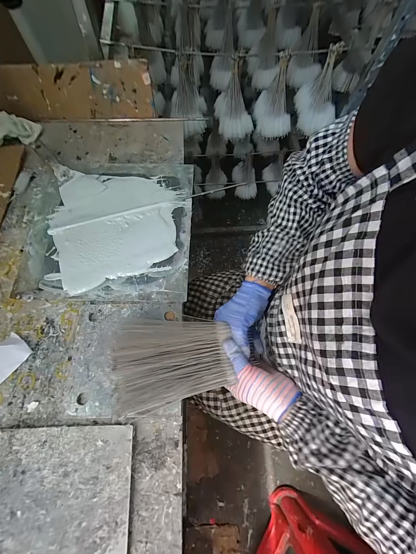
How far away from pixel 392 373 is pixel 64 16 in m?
0.88

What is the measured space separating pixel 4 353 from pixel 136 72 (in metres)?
0.64

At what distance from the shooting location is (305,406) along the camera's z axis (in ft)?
1.00

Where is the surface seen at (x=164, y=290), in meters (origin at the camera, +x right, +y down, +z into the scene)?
(-0.086, 0.031, 0.445)

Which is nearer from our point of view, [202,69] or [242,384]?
[242,384]

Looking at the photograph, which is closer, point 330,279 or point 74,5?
point 330,279

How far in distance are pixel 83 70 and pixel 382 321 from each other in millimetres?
734

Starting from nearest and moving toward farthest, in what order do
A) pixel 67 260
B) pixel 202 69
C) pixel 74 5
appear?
pixel 67 260 → pixel 74 5 → pixel 202 69

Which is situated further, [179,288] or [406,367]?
[179,288]

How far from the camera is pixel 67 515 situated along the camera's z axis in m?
0.29

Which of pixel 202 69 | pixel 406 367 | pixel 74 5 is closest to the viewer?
pixel 406 367

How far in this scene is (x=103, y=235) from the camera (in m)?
0.49

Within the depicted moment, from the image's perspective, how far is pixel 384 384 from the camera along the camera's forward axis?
0.18 m

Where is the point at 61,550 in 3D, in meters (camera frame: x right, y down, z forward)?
(-0.199, 0.373, 0.272)

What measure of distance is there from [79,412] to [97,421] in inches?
1.28

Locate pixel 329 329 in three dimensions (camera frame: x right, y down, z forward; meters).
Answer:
(0.119, 0.054, 0.229)

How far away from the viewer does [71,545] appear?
275 mm

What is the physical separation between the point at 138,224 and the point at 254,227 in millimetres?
874

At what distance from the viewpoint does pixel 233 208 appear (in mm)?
1349

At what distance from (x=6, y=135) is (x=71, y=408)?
2.035 ft

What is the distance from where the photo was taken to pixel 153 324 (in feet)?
1.29

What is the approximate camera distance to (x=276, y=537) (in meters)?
0.66

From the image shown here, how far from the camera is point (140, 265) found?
465 millimetres
